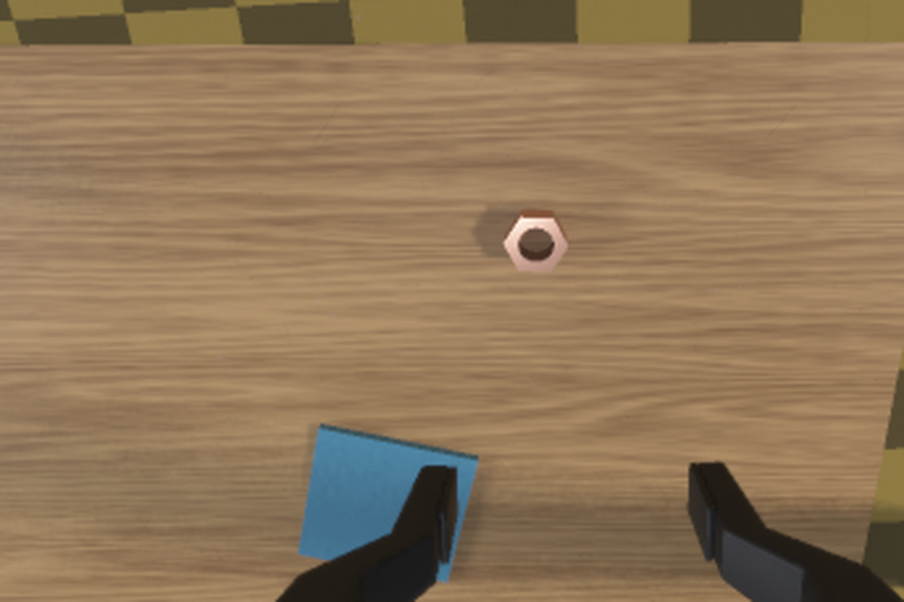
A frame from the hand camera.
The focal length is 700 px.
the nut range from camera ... 323 mm
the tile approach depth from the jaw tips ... 195 mm
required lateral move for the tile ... Left
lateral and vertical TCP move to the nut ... 4 mm to the left, 14 mm up
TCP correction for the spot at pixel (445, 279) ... 52 mm to the left, 0 mm up
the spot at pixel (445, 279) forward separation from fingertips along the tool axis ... 184 mm
